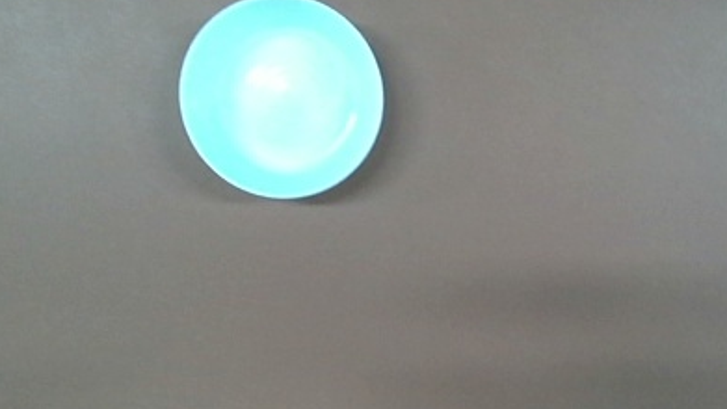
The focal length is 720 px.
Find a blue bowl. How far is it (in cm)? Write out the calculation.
Pixel: (279, 86)
Opposite edges: (181, 96), (382, 96)
Size in the image = 382 − 181 = 201 px
Real size ≈ 12.1 cm
Distance from the camera = focal length × real size / size in the image = 720 × 12.1 / 201 = 43.3 cm
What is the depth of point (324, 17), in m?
0.435
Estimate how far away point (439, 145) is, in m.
0.485
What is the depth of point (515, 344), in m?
0.509
